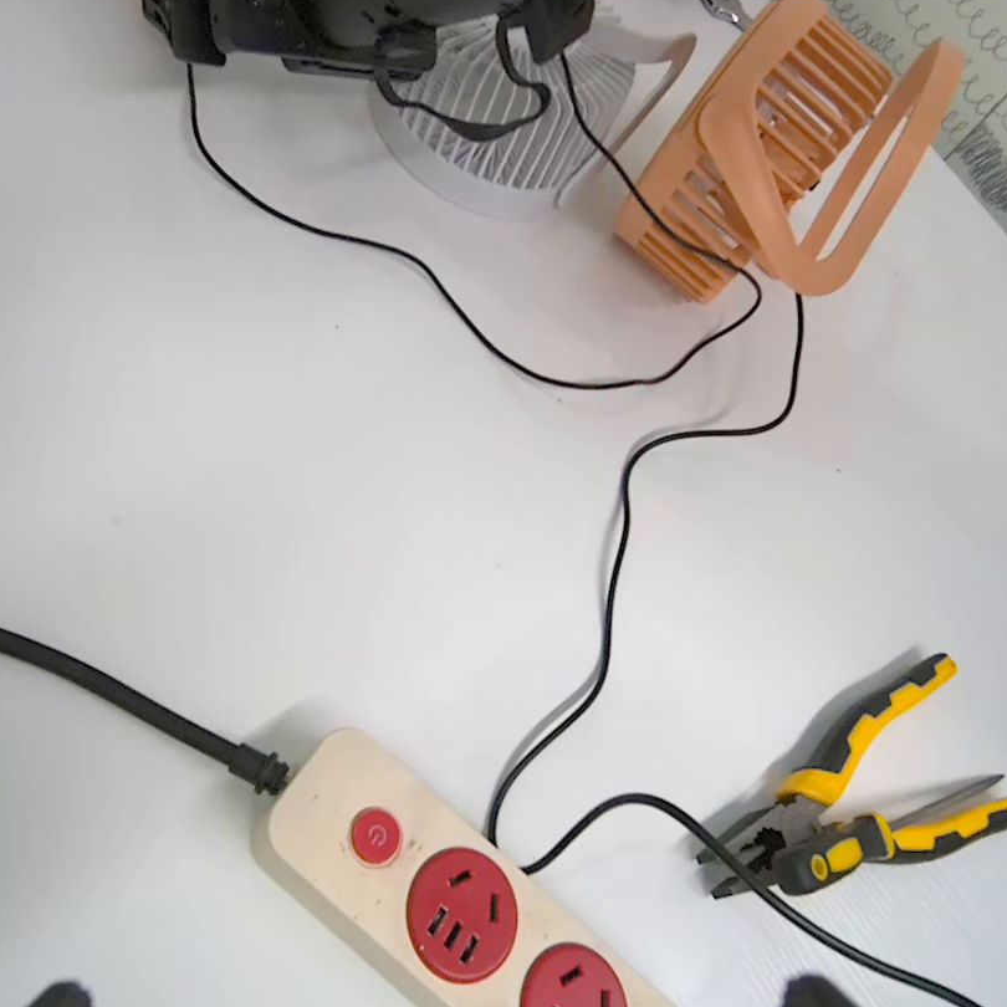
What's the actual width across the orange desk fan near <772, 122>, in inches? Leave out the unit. 3.6
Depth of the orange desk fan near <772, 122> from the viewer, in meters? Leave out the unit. 0.377
